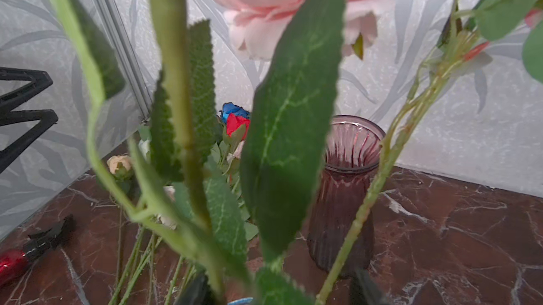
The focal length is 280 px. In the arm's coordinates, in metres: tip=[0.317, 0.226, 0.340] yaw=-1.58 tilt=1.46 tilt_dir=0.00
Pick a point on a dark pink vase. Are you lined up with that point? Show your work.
Dark pink vase: at (357, 136)
Spot straight below the gripper: below the picture
Error right in the picture ~ 0.092 m
Error up in the picture ~ 0.244 m
Picture right, in the arm's axes = (cos(yaw), sin(yaw)) = (cos(-1.58), sin(-1.58)) = (-0.009, -1.000)
Picture up, in the arm's axes = (-sin(yaw), cos(yaw)) = (1.000, -0.009)
Move = error right * picture right + error up * picture up = 0.092 * (-0.009, -1.000) + 0.244 * (1.000, -0.009) = (0.243, -0.094) m
Target = tip + move = (0.317, 0.226) + (0.243, -0.094) = (0.560, 0.132) m
Distance to move = sqrt(0.243**2 + (-0.094)**2) = 0.261 m
Lined up (within 0.02 m)? 0.261 >= 0.02, so no
